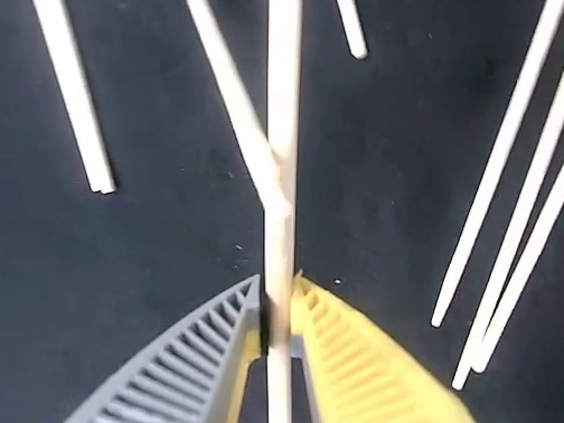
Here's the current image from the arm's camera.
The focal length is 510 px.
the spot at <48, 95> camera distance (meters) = 0.271
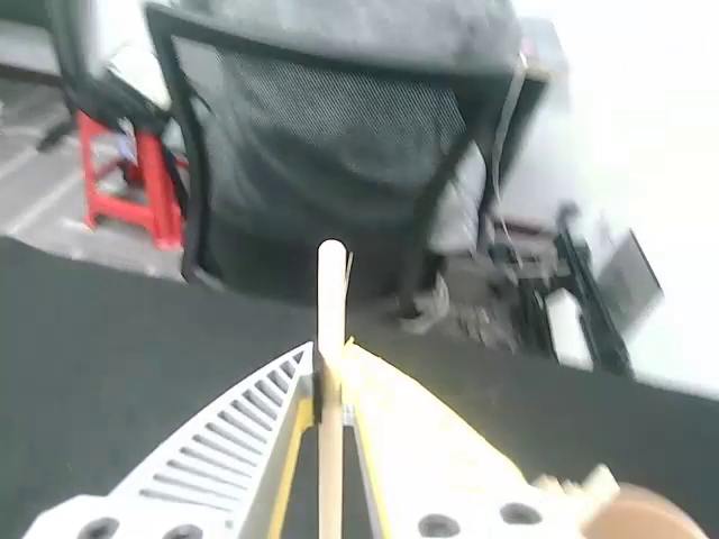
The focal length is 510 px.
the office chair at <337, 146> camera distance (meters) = 0.691
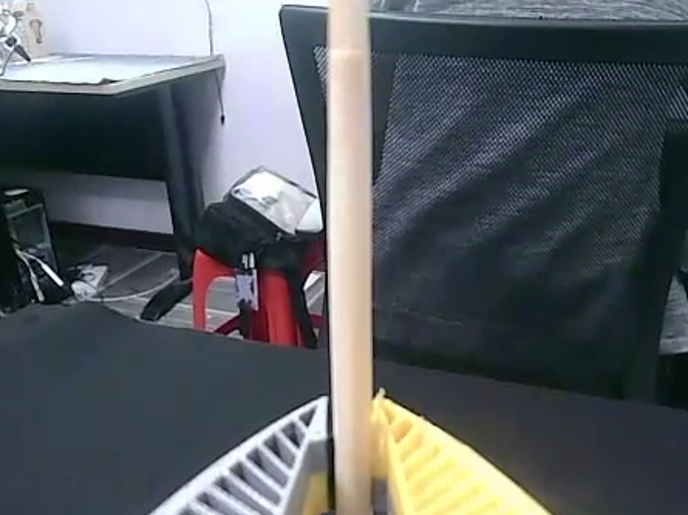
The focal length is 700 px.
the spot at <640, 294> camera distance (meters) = 0.762
